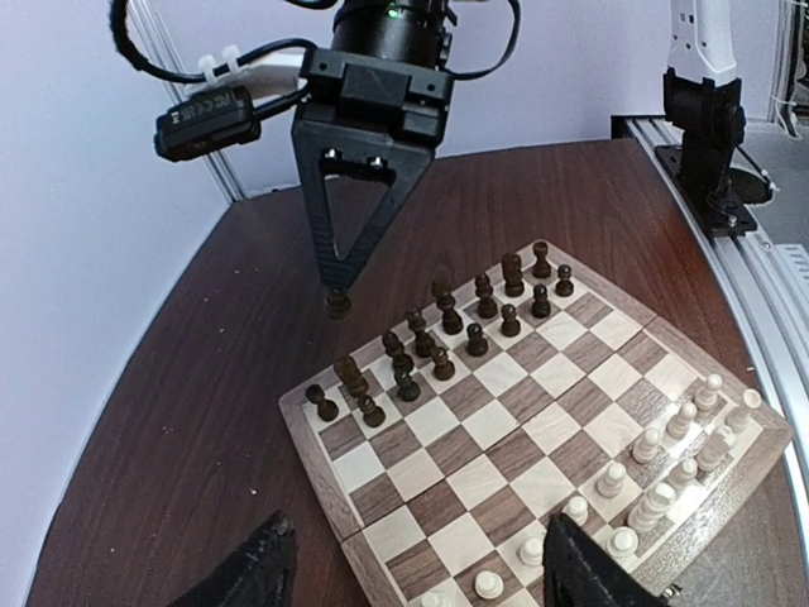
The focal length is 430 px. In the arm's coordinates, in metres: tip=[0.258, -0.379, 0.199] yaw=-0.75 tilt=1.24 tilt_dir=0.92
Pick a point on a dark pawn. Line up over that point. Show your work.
Dark pawn: pixel (326, 407)
Spot straight below the gripper: below the image
Gap right in the image ≈ -0.112 m
Gap up in the image ≈ 0.144 m
Image right, in the arm's axes = (cos(yaw), sin(yaw)) = (cos(-0.75), sin(-0.75)) = (0.732, -0.682)
Image up, in the arm's axes = (-sin(yaw), cos(yaw)) = (0.682, 0.732)
Move = gap right × image right + gap up × image up = -0.112 × (0.732, -0.682) + 0.144 × (0.682, 0.732) = (0.016, 0.182) m
New position = tip + move = (0.258, -0.379) + (0.016, 0.182) = (0.274, -0.197) m
Distance to move = √(0.016² + 0.182²) = 0.183 m
Lined up to begin with (within 0.02 m)? 0.183 ≥ 0.02, so no
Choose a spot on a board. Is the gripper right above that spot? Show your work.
Board: pixel (434, 496)
Spot straight below the gripper: below the image
Gap right in the image ≈ -0.034 m
Gap up in the image ≈ 0.073 m
Image right, in the arm's axes = (cos(yaw), sin(yaw)) = (cos(-0.75), sin(-0.75)) = (0.732, -0.682)
Image up, in the arm's axes = (-sin(yaw), cos(yaw)) = (0.682, 0.732)
Move = gap right × image right + gap up × image up = -0.034 × (0.732, -0.682) + 0.073 × (0.682, 0.732) = (0.025, 0.077) m
New position = tip + move = (0.258, -0.379) + (0.025, 0.077) = (0.283, -0.302) m
Distance to move = √(0.025² + 0.077²) = 0.081 m
Lined up (within 0.02 m)? 0.081 ≥ 0.02, so no
